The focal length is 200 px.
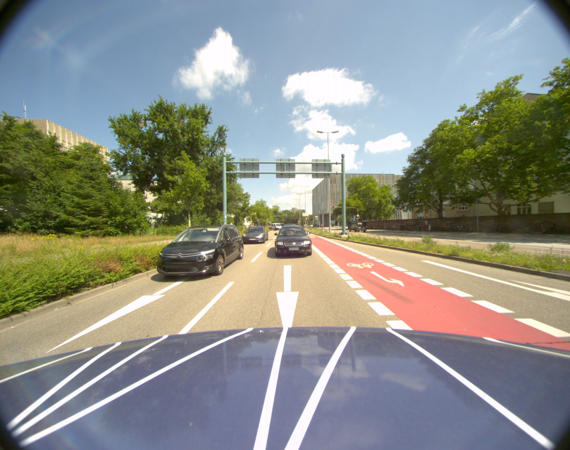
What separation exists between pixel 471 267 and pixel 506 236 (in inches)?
849

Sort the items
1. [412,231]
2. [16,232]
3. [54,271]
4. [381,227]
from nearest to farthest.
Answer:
[54,271] < [16,232] < [412,231] < [381,227]

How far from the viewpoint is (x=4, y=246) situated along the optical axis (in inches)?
371

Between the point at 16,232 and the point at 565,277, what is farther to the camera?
the point at 16,232

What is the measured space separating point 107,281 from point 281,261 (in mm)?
5825

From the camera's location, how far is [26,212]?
16174 mm

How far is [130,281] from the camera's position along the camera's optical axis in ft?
19.6

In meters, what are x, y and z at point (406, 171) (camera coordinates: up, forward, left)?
(10.22, 36.80, -22.08)

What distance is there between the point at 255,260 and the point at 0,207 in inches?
783

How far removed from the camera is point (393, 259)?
8.30m

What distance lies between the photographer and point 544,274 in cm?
510

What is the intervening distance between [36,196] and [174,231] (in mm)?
10985

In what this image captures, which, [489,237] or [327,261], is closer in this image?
[327,261]

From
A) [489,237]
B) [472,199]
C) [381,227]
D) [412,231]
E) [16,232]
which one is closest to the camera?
[16,232]

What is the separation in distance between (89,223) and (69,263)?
48.8 feet

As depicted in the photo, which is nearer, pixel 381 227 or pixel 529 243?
pixel 529 243

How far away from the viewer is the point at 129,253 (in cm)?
652

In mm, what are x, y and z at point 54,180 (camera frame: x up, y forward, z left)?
(4629, 19732, 22812)

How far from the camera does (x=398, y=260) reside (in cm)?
816

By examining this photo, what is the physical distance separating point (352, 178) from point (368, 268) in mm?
60143

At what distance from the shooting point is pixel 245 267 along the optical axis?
26.3 ft

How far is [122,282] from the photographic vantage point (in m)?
5.62

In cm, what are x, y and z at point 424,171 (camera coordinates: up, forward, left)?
(828, 2999, -2075)
